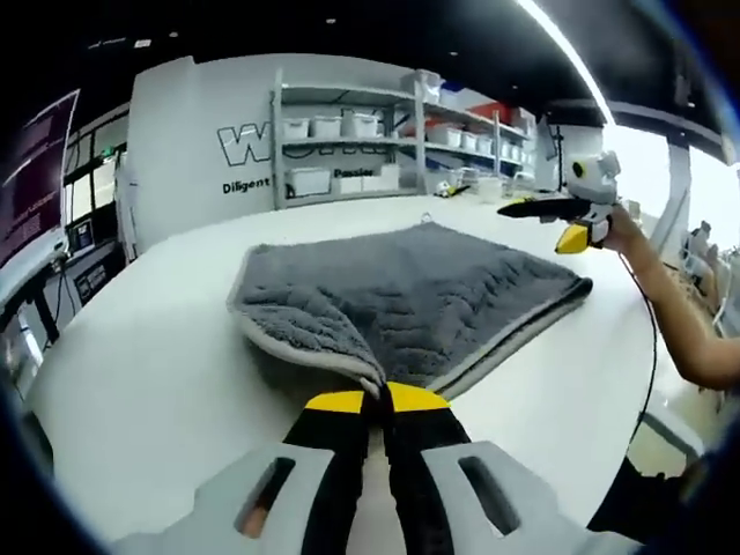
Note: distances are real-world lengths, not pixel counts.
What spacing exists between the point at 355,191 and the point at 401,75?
2072mm

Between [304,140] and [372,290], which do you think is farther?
[304,140]

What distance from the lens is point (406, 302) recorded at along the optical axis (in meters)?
0.200

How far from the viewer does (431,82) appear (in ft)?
7.297

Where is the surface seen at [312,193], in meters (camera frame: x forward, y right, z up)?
(2.317, -0.621, 0.827)

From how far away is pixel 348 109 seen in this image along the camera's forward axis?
2.473 meters

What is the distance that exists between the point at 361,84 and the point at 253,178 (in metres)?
1.786

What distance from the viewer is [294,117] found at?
2.235 m

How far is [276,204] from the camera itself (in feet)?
8.071

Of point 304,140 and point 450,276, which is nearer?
point 450,276

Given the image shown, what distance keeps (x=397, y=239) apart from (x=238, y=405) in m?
0.331

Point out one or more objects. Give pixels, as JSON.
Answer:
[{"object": "white table", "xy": [139, 347]}]

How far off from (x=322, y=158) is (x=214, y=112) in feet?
4.652

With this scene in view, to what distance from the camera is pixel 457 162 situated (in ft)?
11.548

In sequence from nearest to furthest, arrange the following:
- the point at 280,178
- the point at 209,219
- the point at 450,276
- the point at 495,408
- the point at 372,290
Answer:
the point at 495,408 < the point at 372,290 < the point at 450,276 < the point at 280,178 < the point at 209,219

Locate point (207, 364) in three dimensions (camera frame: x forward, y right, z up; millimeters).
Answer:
(148, -129, -68)

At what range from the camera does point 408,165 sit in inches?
120.34

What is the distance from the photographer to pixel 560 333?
6.39 inches
